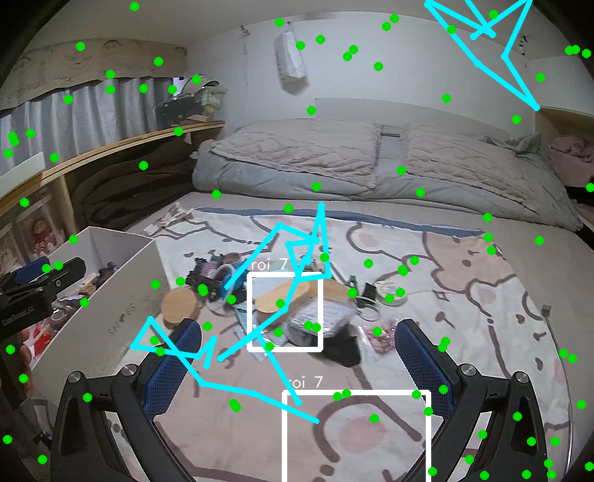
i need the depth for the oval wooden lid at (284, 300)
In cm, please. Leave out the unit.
31.0
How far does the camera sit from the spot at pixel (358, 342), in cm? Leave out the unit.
28.2
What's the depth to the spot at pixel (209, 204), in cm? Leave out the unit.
79.7
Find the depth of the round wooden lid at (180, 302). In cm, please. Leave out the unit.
32.9
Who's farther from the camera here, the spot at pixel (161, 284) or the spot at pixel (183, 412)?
spot at pixel (161, 284)
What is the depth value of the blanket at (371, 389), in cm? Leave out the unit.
21.8
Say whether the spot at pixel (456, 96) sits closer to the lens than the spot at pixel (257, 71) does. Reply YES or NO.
YES
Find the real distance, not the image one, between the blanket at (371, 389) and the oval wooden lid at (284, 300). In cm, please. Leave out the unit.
16.4
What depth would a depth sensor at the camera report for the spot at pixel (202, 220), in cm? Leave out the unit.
63.5
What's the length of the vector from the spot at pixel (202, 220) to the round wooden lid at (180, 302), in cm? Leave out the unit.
36.8
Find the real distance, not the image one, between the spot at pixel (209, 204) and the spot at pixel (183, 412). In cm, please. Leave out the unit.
73.4
